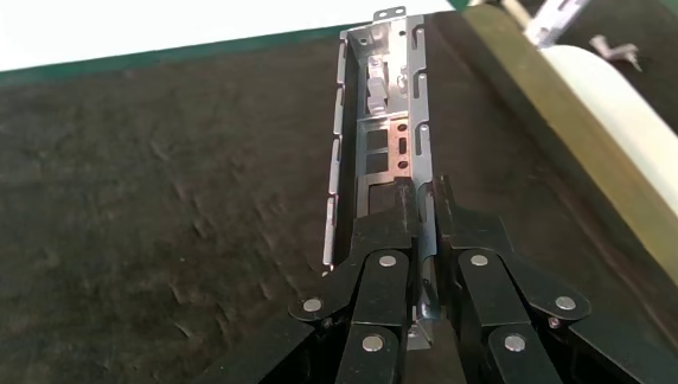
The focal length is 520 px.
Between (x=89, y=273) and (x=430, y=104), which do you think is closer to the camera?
(x=89, y=273)

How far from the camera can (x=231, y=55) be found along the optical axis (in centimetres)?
28.4

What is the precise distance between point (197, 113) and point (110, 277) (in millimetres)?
90

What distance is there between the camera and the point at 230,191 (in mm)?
238

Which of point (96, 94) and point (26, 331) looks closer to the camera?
point (26, 331)

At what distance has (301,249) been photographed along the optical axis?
23.0 centimetres

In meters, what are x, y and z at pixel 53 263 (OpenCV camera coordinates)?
(-0.105, 0.027, 0.203)

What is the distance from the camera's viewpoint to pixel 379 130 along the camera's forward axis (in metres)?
0.198

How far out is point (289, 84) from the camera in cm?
28.3

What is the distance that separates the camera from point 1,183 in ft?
0.706

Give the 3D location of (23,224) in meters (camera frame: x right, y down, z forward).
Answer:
(-0.119, 0.012, 0.208)

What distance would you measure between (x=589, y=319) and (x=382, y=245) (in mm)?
52

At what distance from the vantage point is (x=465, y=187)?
0.902 ft

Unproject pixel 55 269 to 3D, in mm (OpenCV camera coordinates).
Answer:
(-104, 29, 202)

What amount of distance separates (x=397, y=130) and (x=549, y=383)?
12.8 cm

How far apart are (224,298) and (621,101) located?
1.252ft

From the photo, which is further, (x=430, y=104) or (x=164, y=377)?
(x=430, y=104)

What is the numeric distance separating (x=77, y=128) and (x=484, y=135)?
0.209 meters

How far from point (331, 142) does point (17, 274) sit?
143mm

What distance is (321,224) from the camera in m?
0.240

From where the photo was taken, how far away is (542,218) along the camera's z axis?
0.276 metres
